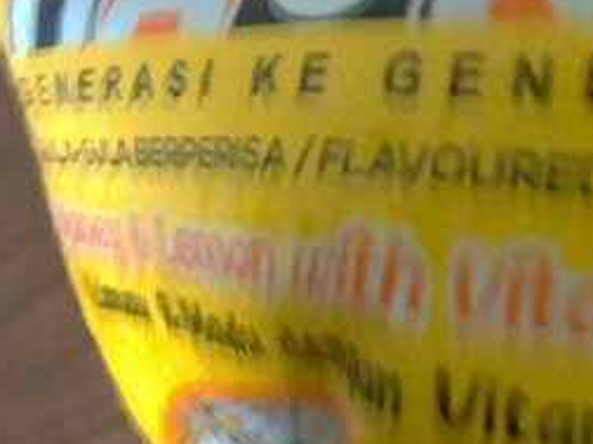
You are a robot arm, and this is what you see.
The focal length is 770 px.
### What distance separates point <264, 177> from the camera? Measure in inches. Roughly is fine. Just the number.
3

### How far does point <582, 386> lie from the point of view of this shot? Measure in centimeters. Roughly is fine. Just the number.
6

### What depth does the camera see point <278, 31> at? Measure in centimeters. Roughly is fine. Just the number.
8

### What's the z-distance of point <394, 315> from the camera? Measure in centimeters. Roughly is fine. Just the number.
7

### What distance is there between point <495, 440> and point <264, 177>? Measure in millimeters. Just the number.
34

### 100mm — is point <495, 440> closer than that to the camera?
yes

